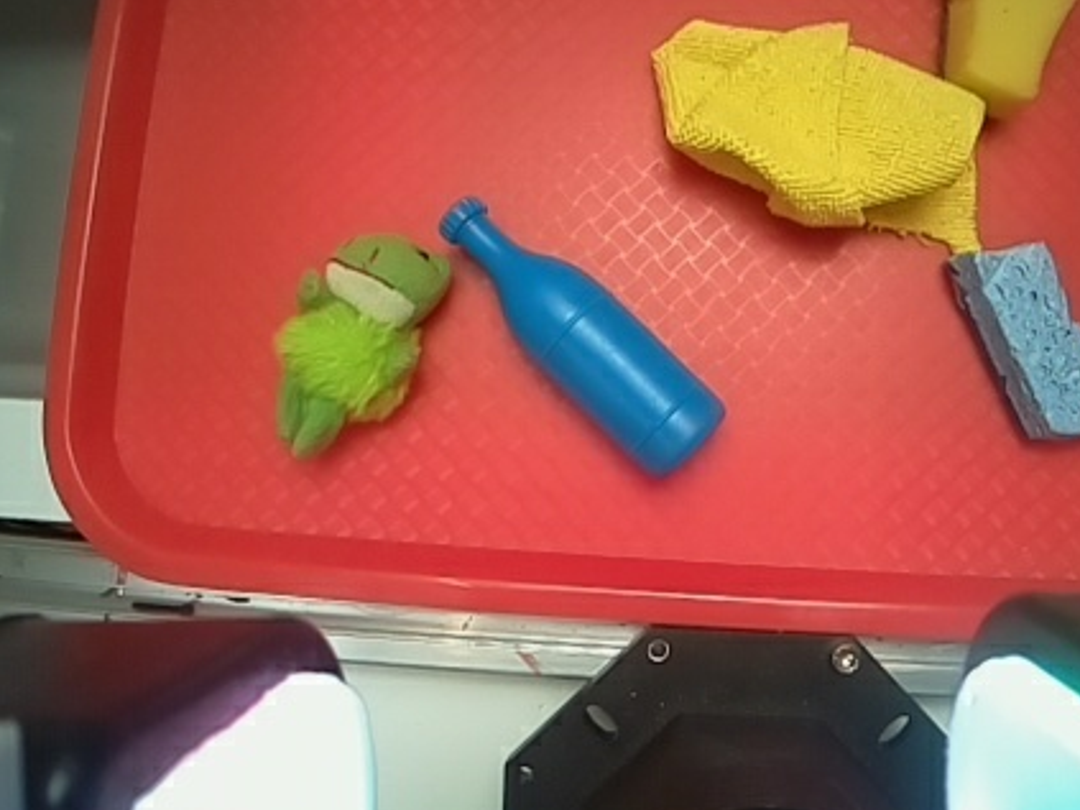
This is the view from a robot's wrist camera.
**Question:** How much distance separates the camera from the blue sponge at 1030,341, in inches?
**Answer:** about 10.6 in

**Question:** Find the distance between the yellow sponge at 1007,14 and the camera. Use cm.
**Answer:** about 28.0 cm

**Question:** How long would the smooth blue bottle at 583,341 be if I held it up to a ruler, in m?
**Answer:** about 0.114 m

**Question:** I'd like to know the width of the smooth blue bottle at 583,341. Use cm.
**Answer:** about 3.3 cm

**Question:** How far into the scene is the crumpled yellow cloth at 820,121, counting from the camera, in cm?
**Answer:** about 27.3 cm

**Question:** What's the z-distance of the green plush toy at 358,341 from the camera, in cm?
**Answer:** about 27.4 cm

